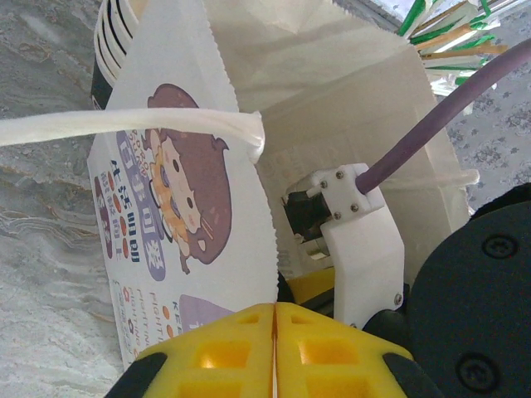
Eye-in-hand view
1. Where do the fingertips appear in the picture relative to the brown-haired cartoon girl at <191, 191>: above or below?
below
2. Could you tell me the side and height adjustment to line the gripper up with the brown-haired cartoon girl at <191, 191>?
left: 3 centimetres, then up: 2 centimetres
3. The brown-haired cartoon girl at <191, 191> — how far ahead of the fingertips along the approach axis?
roughly 5 centimetres
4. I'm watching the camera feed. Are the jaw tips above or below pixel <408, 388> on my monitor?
above
